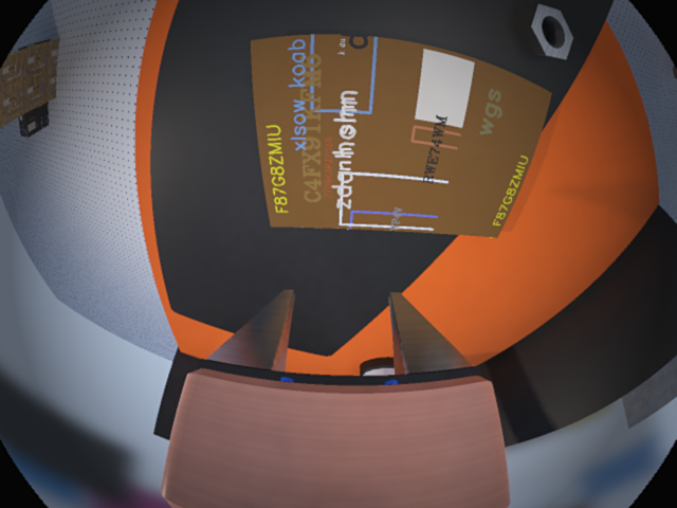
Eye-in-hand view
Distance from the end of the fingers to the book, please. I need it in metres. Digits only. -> 0.11
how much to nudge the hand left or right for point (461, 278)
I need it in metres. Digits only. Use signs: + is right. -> 0.14
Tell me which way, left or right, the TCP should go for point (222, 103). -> left
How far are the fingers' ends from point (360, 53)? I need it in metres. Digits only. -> 0.14
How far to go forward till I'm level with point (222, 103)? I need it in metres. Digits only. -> 0.09
